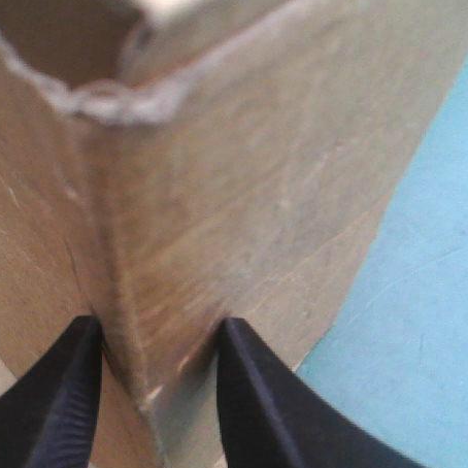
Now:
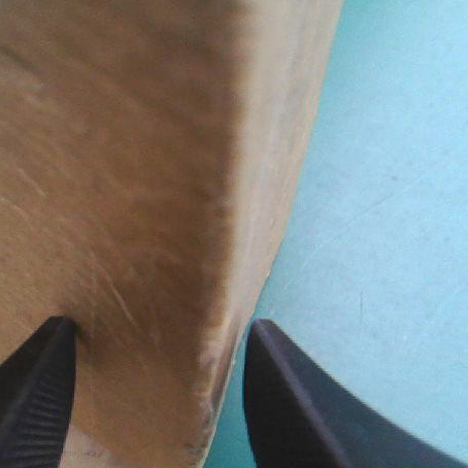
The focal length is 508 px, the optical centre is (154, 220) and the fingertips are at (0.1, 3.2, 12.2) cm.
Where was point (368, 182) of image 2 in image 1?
[437, 234]
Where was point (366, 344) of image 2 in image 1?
[422, 385]
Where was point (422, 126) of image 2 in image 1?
out of view
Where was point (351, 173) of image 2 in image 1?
[421, 223]
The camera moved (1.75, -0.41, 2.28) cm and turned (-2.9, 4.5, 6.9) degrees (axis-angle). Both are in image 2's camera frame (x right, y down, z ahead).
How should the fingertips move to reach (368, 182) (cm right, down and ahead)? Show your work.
In image 1: (437, 234)
Lens distortion: small
Without the rotation = (437, 234) rotated by (2.9, -4.5, -6.9) degrees = (385, 178)
Parallax in x = 385 - 368 = 17 px
Pixels from centre = 385 - 154 = 231 px
Depth = (focal length · move right - pixels from centre · move ahead) / parallax = (508 · 1.75 - 231 · 2.28) / 17 = (889 - 526.68) / 17 = 362.32 / 17 = 21.3 cm
Right of the camera = (x - centre x) · depth / focal length = (368 - 154) · 21.3 / 508 = 9.0 cm
Down from the camera = (y - centre y) · depth / focal length = (182 - 220) · 21.3 / 508 = -1.6 cm
Offset = (right, down, depth) - fingertips = (9.0, -1.6, 21.3) - (0.1, 3.2, 12.2) = (8.9, -4.8, 9.1) cm
Between the fingers? no
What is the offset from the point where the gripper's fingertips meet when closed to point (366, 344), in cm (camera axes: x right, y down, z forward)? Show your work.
In image 1: (422, 385)
Lens distortion: small
Without the rotation = (422, 385) rotated by (2.9, -4.5, -6.9) degrees = (385, 322)
Parallax in y = 322 - 344 = -22 px
Pixels from centre = 322 - 220 = 102 px
Depth = (focal length · move down - pixels from centre · move ahead) / parallax = (508 · (-0.41) - 102 · 2.28) / (-22) = (-208.28 - 232.56) / (-22) = -440.84 / (-22) = 20.0 cm
Right of the camera = (x - centre x) · depth / focal length = (366 - 154) · 20.0 / 508 = 8.3 cm
Down from the camera = (y - centre y) · depth / focal length = (344 - 220) · 20.0 / 508 = 4.9 cm
Offset = (right, down, depth) - fingertips = (8.3, 4.9, 20.0) - (0.1, 3.2, 12.2) = (8.2, 1.7, 7.8) cm
Between the fingers? no
